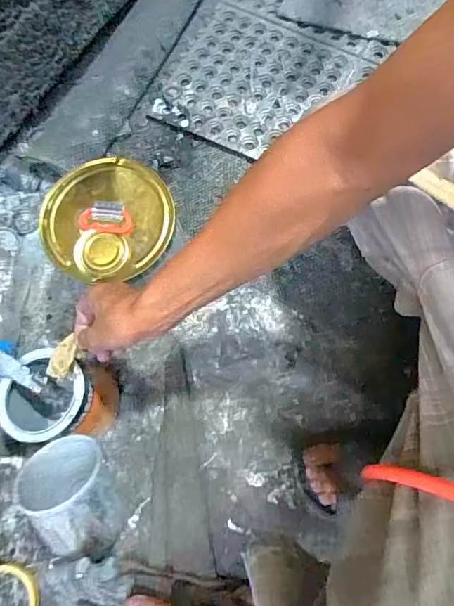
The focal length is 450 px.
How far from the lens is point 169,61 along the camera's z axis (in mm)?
846

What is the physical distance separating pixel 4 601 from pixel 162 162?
68.0 centimetres

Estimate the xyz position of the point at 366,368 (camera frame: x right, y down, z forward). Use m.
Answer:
(0.216, 0.095, 0.702)

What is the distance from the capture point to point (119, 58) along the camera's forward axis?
2.664 ft

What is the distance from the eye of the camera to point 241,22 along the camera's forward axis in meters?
0.866

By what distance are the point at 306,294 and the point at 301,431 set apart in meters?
0.207

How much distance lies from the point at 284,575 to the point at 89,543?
0.724 feet

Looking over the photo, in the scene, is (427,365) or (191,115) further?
(191,115)

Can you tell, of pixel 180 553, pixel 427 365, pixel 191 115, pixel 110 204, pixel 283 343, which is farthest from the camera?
pixel 191 115

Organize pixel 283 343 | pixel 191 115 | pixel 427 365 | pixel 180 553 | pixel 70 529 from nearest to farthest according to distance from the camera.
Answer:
pixel 427 365
pixel 70 529
pixel 180 553
pixel 283 343
pixel 191 115

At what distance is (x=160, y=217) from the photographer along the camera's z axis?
55.9 centimetres

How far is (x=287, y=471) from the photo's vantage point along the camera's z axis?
679mm

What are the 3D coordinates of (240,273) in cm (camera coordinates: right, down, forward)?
(1.3, -2.9, 40.5)

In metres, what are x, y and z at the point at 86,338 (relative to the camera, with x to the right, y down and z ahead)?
(-0.153, 0.035, 0.514)

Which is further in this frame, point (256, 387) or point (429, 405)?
point (256, 387)

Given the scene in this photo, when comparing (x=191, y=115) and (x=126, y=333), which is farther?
(x=191, y=115)

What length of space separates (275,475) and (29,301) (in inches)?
18.56

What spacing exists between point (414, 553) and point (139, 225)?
435 mm

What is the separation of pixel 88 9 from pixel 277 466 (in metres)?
0.819

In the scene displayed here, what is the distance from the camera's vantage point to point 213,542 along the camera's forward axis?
0.653 meters

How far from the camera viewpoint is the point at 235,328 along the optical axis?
2.386 feet

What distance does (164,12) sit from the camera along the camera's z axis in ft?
2.789

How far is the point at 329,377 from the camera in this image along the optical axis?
703 millimetres
